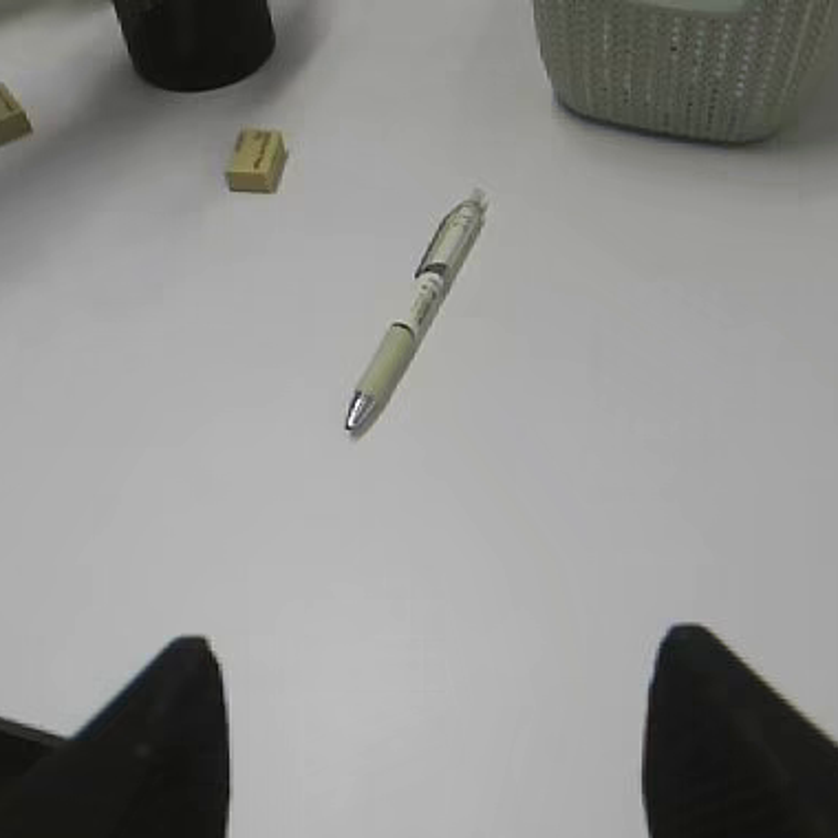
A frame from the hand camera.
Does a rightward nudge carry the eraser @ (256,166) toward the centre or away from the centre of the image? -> toward the centre
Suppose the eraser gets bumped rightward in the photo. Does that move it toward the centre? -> yes
